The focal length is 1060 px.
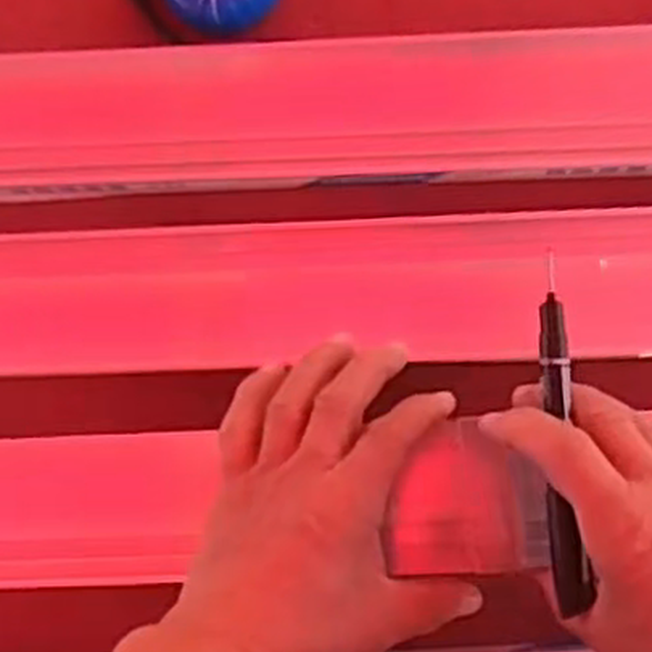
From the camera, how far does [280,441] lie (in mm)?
470

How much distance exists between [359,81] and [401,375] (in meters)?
0.162

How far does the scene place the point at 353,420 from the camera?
46.8 centimetres

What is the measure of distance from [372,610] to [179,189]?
237 millimetres

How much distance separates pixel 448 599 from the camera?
477 mm

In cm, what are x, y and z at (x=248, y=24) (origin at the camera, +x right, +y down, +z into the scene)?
(-4.0, -15.6, 54.5)

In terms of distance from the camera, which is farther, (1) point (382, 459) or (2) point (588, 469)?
(1) point (382, 459)

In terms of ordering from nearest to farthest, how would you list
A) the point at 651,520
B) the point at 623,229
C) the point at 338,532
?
the point at 651,520, the point at 338,532, the point at 623,229

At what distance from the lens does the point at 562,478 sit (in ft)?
1.357

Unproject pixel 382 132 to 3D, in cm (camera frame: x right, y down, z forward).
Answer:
(2.9, -9.9, 54.1)

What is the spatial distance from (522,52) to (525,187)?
0.076 m

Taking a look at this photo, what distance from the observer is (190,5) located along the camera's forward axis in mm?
536

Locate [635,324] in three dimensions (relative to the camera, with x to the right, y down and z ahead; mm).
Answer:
(151, -1, 516)

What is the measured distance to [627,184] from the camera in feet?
1.697

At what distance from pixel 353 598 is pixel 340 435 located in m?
0.069

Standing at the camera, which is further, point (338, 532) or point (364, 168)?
point (364, 168)

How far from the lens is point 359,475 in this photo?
454 mm

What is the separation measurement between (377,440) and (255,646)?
100 millimetres

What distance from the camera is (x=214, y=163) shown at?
0.549 metres

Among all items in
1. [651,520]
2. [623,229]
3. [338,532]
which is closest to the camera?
[651,520]

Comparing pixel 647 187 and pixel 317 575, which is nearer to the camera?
pixel 317 575

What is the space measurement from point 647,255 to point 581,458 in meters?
0.147

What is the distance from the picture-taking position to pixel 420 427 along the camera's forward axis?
467 millimetres
